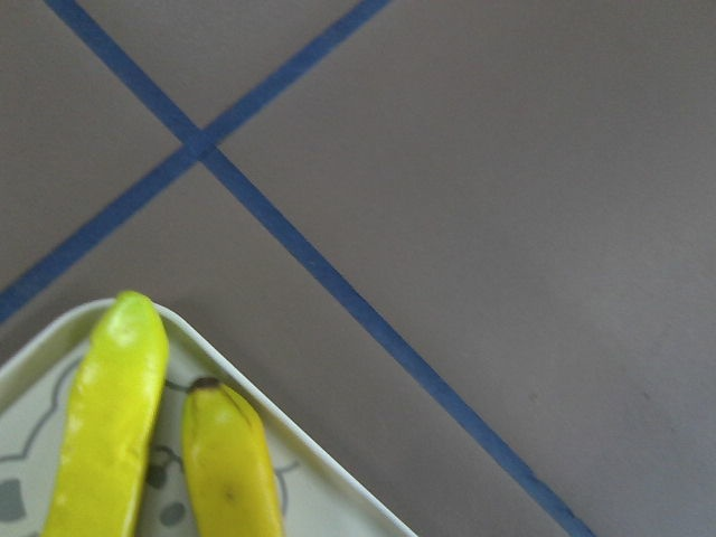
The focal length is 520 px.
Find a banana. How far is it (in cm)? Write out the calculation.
Pixel: (227, 463)
Endpoints: (185, 468), (267, 451)
Size in the image = sqrt((267 - 185)^2 + (468 - 451)^2) = 84 px
Actual size: about 2.9 cm
Distance from the camera = focal length * actual size / size in the image = 520 * 2.9 / 84 = 18.0 cm
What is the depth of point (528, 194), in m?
0.27
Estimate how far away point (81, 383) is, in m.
0.18
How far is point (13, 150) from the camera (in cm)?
20.8
